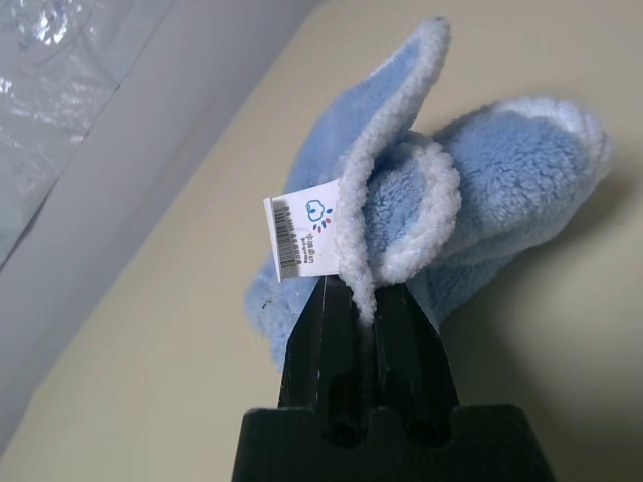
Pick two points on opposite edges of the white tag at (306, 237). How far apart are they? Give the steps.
True size: about 2.7 cm
Opposite edges: (300, 191), (312, 277)
Size in the image = sqrt((312 - 300)^2 + (277 - 191)^2) = 87 px
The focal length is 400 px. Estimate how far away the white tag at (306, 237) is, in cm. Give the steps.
Depth = focal length * true size / size in the image = 400 * 2.7 / 87 = 12.4 cm
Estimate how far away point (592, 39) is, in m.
0.18
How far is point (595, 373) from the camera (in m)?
0.11
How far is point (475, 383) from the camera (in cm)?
13.7
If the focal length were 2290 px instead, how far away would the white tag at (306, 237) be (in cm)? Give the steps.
Depth = focal length * true size / size in the image = 2290 * 2.7 / 87 = 71.1 cm
